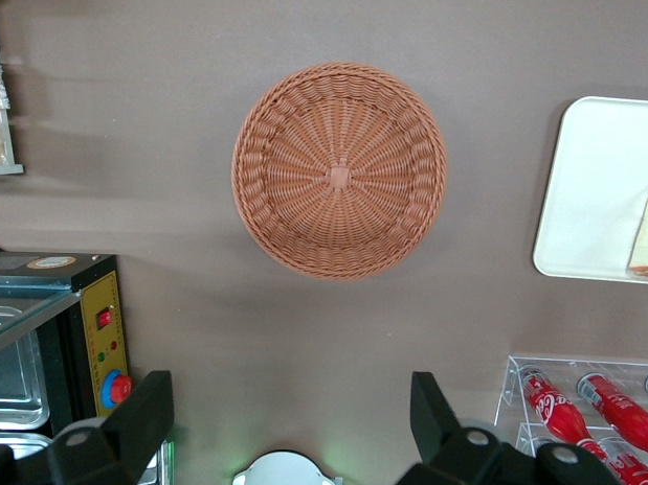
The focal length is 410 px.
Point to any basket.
(x=340, y=169)
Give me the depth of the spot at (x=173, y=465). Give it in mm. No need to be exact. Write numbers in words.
Seven hundred forty-two millimetres
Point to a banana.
Not in the image
